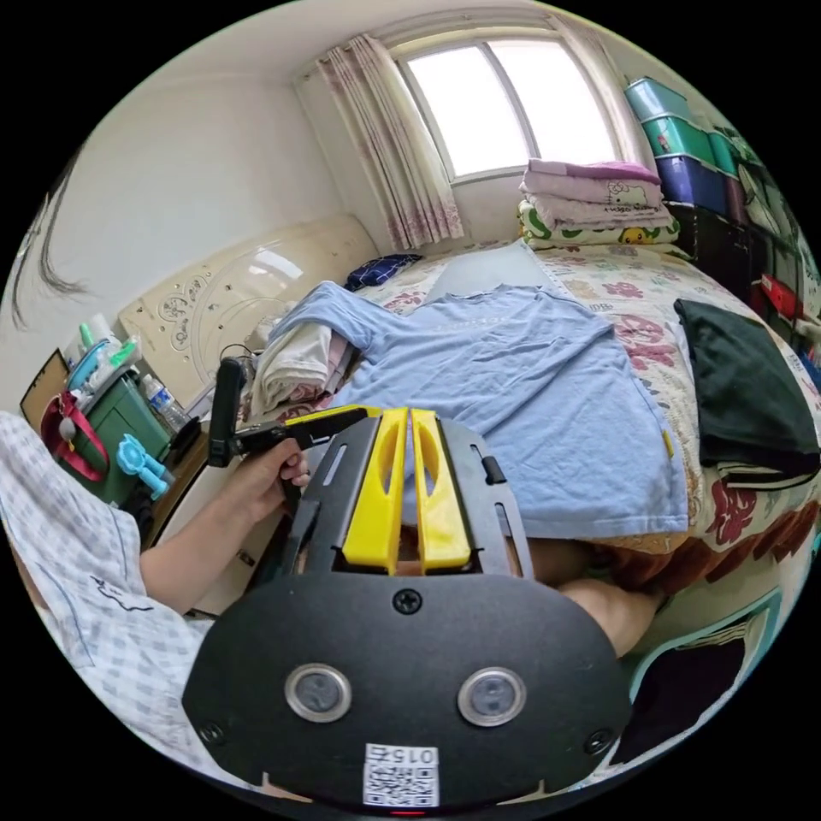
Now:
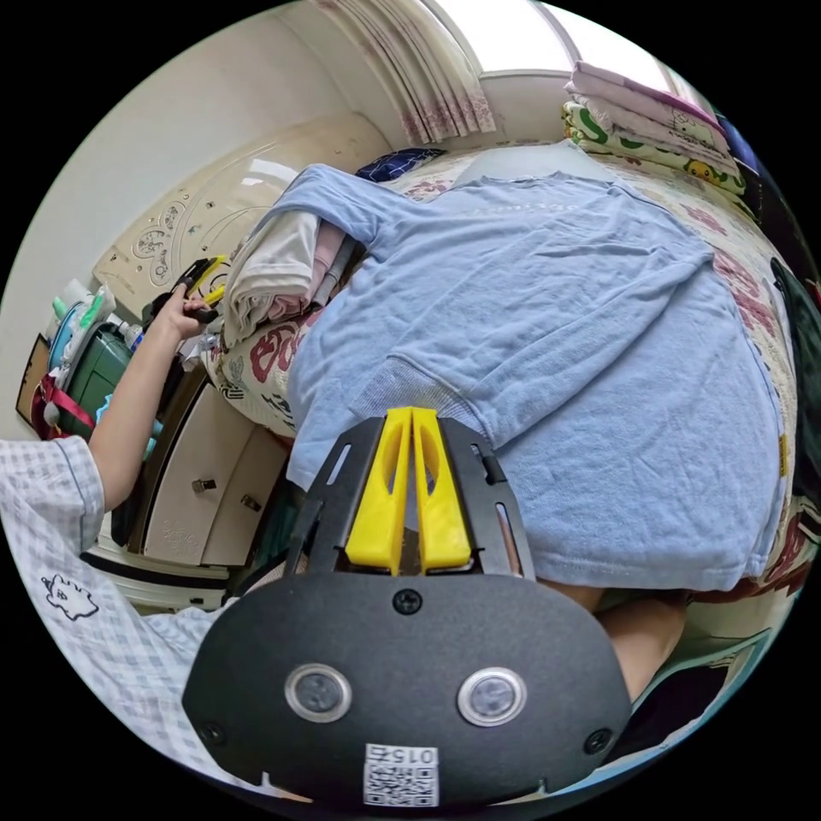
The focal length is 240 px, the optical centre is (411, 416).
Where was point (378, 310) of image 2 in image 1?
[374, 399]
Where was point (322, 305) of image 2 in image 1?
[331, 393]
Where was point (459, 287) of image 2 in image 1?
[425, 385]
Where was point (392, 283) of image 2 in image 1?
[383, 382]
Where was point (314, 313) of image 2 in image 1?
[325, 398]
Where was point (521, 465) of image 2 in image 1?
hidden
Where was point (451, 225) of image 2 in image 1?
[421, 339]
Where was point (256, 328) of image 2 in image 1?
[278, 405]
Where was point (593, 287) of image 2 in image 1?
[503, 378]
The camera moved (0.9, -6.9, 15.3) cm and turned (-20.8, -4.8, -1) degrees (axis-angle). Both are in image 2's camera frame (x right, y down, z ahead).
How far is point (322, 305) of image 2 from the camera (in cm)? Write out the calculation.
Match in image 1: (331, 393)
Lens distortion: too large to triangulate
Estimated depth ≈ 39.1 cm
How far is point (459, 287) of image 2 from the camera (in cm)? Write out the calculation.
Match in image 1: (425, 385)
Lens distortion: too large to triangulate
Estimated depth ≈ 24.4 cm
